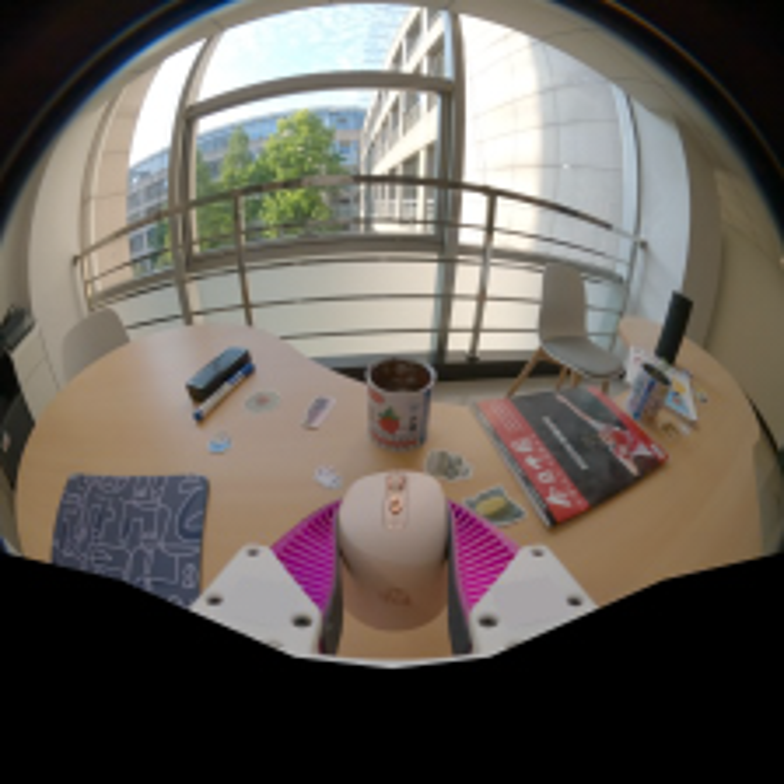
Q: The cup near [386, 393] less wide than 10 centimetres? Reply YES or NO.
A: YES.
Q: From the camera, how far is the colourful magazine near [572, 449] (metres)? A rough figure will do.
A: 0.35 metres.
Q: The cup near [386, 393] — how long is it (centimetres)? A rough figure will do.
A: 10 centimetres.
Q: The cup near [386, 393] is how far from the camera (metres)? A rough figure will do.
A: 0.31 metres.
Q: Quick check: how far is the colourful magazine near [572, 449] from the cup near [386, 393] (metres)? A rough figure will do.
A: 0.25 metres.
